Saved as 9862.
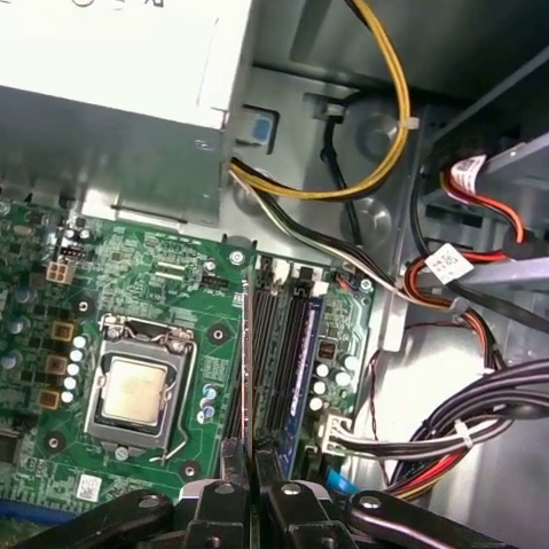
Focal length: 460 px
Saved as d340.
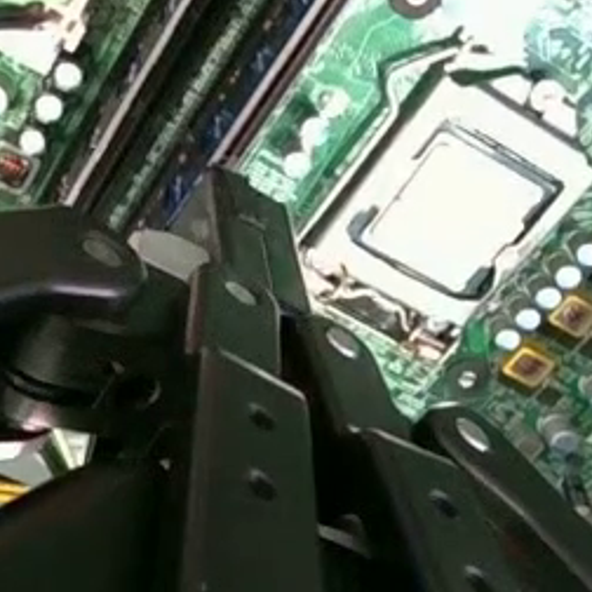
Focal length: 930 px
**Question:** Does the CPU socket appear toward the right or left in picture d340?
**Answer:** right

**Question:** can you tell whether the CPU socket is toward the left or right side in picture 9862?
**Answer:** left

